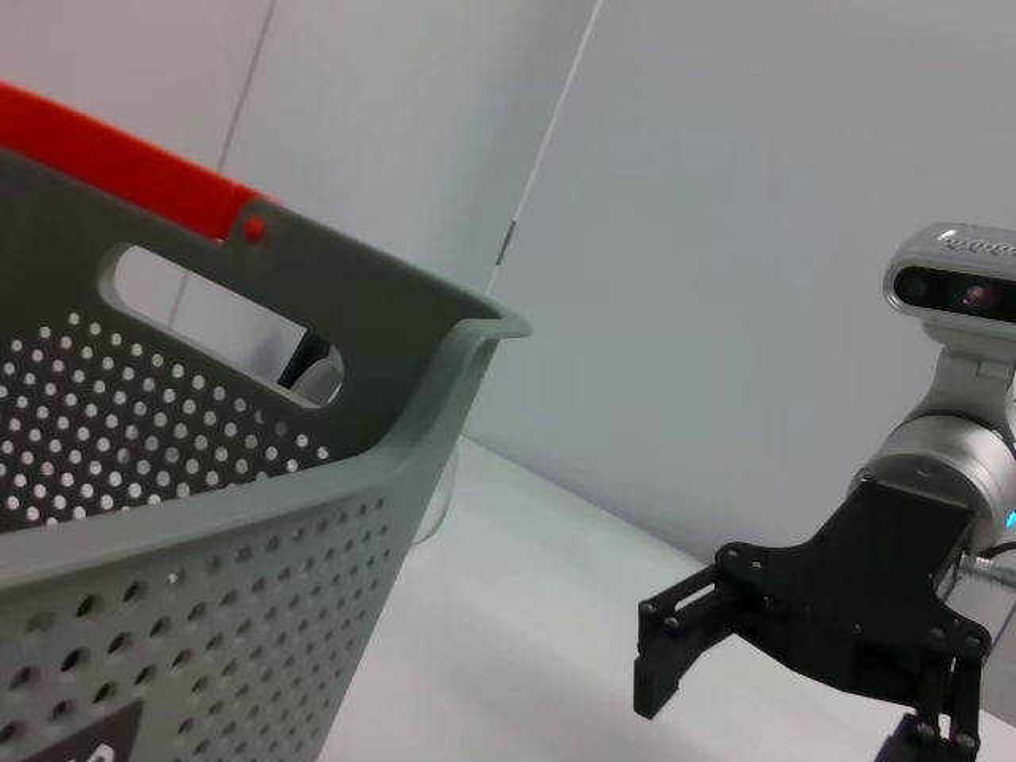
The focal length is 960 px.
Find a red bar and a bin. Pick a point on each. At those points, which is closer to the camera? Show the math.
Red bar: at (111, 159), depth ≈ 36.9 cm
Bin: at (192, 526), depth ≈ 16.5 cm
Depths: 16.5 < 36.9
Closer: bin
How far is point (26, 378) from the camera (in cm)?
38.3
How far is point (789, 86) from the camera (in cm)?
78.3
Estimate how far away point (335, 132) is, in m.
0.61
